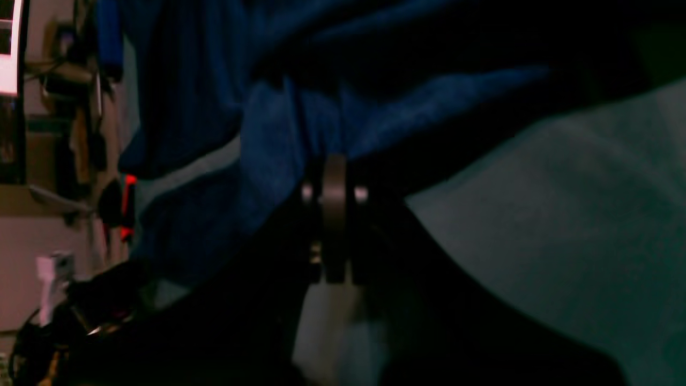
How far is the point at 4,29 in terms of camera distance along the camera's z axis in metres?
0.61

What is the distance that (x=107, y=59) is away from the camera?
0.50 m

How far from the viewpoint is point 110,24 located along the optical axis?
0.49 meters

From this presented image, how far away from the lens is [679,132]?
68 mm
